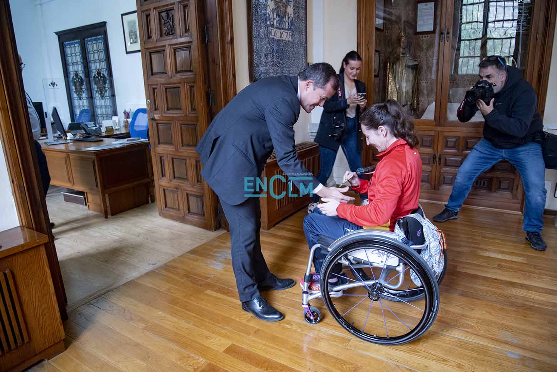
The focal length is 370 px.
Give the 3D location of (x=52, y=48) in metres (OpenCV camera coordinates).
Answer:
(-4.02, -2.44, 6.61)

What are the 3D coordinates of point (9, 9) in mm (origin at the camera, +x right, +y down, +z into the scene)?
(-1211, -797, 1676)

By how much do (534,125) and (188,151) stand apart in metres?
2.72

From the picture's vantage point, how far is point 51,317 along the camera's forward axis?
1.69 m

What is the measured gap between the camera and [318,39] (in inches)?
157

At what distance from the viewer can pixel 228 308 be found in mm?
2092

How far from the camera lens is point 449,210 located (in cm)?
328

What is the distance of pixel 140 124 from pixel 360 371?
14.1 ft

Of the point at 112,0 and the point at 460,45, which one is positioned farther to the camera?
the point at 112,0

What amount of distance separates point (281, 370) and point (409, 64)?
3.52m

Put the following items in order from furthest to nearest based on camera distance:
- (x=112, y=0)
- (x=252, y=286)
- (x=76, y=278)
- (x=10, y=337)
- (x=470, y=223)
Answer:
(x=112, y=0) > (x=470, y=223) > (x=76, y=278) > (x=252, y=286) > (x=10, y=337)

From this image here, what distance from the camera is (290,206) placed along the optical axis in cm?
350

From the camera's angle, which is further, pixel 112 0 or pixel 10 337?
pixel 112 0

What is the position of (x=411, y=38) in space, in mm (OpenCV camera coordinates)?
(1431, -1584, 3990)

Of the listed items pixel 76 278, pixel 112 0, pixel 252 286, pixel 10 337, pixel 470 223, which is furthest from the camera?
pixel 112 0

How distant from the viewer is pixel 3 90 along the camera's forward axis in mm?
1654

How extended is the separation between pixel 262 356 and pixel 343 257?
0.59 m

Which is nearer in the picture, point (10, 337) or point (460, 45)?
point (10, 337)

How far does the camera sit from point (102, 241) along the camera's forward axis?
10.2 ft

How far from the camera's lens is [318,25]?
13.0 feet

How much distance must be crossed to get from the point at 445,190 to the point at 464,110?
1.09 m

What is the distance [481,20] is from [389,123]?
2.67 metres

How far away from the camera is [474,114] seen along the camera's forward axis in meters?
3.14
